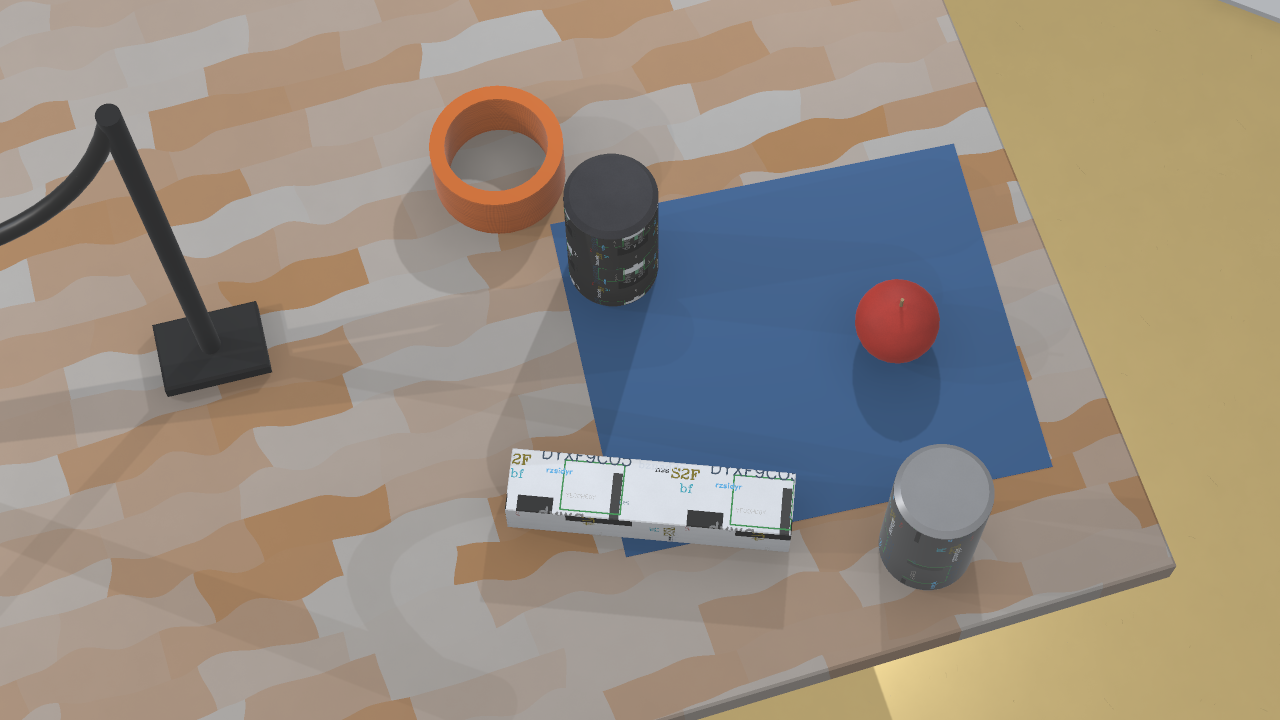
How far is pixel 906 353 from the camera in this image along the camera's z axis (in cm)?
166.7

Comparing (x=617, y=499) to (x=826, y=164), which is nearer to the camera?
(x=617, y=499)

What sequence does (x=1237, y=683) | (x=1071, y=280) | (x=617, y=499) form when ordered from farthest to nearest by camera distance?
(x=1071, y=280)
(x=1237, y=683)
(x=617, y=499)

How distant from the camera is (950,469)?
1.54m

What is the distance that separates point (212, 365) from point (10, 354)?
0.499 ft

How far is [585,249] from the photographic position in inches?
64.54

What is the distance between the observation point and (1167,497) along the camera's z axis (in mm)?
2654

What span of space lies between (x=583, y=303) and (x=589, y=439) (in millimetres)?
106

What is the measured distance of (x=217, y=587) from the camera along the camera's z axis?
64.60 inches

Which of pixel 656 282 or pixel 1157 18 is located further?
pixel 1157 18

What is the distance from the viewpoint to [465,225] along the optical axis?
1.75 meters

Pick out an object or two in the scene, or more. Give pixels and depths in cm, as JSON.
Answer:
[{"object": "box", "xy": [650, 500], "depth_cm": 162.3}]

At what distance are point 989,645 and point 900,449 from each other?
967 millimetres

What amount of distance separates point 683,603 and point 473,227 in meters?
0.33

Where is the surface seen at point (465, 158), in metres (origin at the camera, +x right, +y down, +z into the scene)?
(-0.131, -0.152, 1.769)

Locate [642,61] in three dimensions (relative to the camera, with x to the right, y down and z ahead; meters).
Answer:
(0.002, -0.229, 1.800)

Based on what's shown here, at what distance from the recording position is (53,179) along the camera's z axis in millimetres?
1764

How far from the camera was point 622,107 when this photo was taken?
1.78 metres
